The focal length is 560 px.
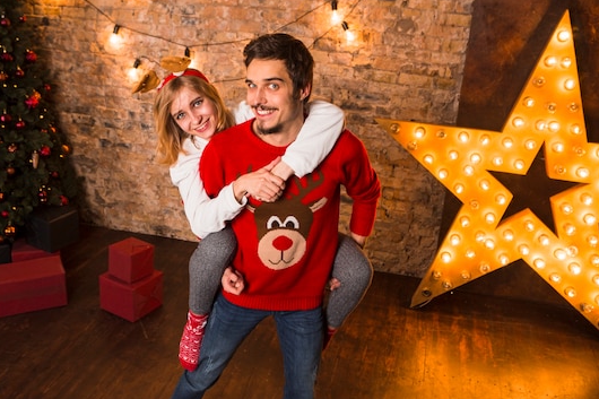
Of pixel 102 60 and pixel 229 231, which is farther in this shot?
pixel 102 60

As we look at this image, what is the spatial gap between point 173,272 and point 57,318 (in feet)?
2.98

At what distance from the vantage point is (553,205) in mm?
3487

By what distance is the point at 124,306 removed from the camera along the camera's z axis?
345 centimetres

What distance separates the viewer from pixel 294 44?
190 cm

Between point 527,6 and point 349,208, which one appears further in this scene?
point 349,208

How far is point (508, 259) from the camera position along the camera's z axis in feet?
11.7

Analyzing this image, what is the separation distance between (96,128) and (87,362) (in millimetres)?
2135

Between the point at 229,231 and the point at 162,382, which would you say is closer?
the point at 229,231

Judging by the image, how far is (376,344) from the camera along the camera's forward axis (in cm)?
345

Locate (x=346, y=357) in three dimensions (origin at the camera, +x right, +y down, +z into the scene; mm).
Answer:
(272, 920, 3292)

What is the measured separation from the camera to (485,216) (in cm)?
353

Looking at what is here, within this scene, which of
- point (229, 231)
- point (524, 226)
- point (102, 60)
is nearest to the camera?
point (229, 231)

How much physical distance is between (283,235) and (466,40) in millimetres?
2359

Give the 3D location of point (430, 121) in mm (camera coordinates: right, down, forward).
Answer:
(903, -540, 3924)

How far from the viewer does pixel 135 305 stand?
3422mm

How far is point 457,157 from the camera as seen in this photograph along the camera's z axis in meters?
3.42

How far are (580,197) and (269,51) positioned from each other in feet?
7.88

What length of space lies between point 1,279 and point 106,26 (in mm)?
1996

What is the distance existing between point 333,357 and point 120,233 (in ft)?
7.62

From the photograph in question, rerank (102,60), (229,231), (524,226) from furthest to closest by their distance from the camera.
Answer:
(102,60) → (524,226) → (229,231)

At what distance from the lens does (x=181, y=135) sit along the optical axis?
7.57 ft

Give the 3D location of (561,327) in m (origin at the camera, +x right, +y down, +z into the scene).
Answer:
(1.75, 0.85, 3.82)
